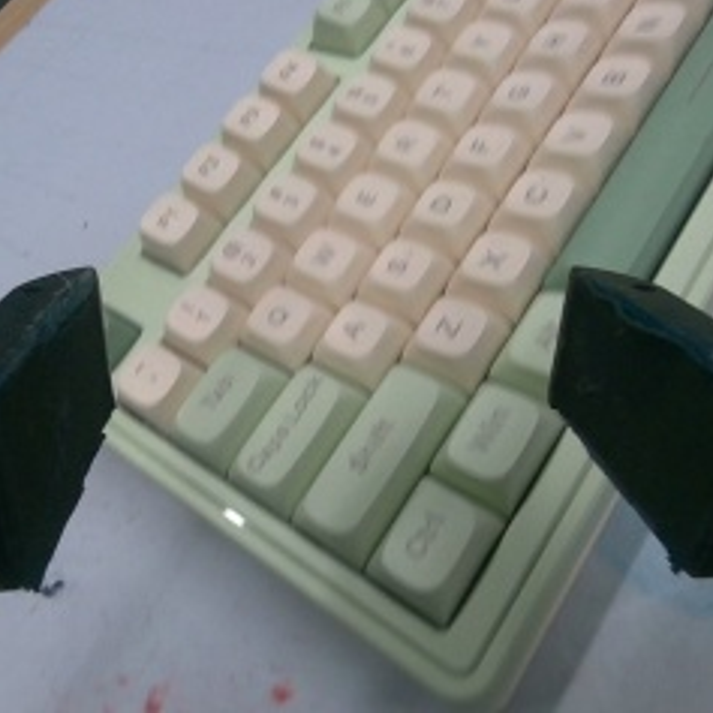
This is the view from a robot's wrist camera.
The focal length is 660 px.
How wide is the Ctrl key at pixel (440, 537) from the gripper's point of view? 0.7in
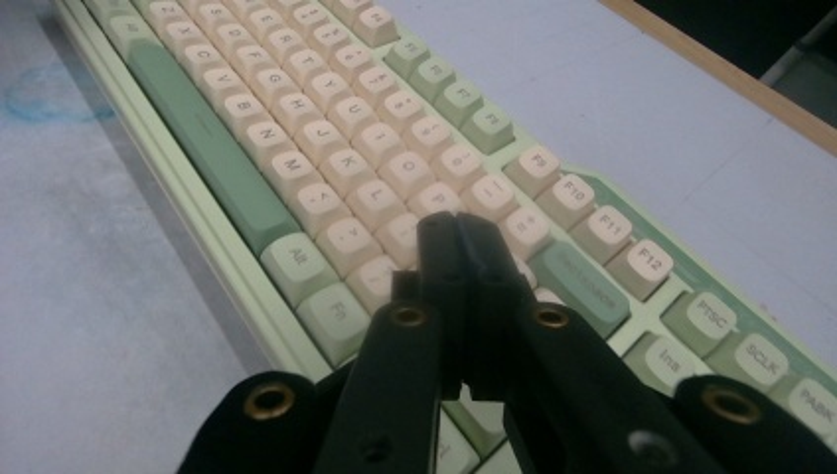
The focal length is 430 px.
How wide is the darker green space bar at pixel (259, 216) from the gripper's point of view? 0.7in
